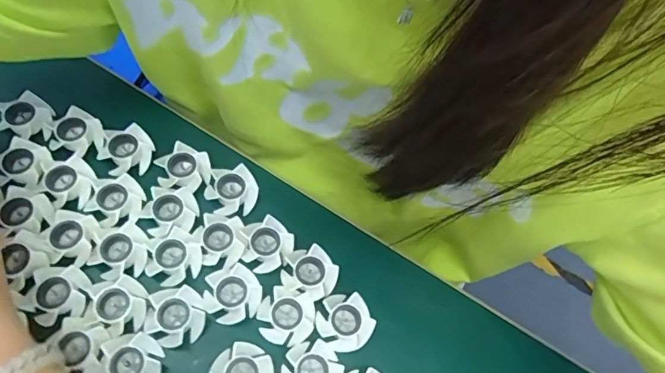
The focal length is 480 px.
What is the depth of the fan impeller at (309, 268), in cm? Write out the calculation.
Endpoints: (285, 258), (336, 282)
Physical size ≈ 4.4 cm
Size in pixels = sqrt((336 - 285)^2 + (282 - 258)^2) = 56 px
Depth = focal length * physical size / size in pixels = 480 * 4.4 / 56 = 37.7 cm
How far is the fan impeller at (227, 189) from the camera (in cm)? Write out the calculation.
Endpoints: (204, 190), (258, 190)
Physical size ≈ 4.4 cm
Size in pixels = 258 - 204 = 54 px
Depth = focal length * physical size / size in pixels = 480 * 4.4 / 54 = 39.1 cm
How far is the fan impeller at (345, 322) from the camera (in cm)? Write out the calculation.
Endpoints: (315, 322), (376, 322)
Physical size ≈ 4.6 cm
Size in pixels = 376 - 315 = 61 px
Depth = focal length * physical size / size in pixels = 480 * 4.6 / 61 = 36.2 cm
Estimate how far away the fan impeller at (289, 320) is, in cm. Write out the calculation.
Endpoints: (281, 285), (281, 345)
Physical size ≈ 4.4 cm
Size in pixels = 345 - 285 = 60 px
Depth = focal length * physical size / size in pixels = 480 * 4.4 / 60 = 35.2 cm
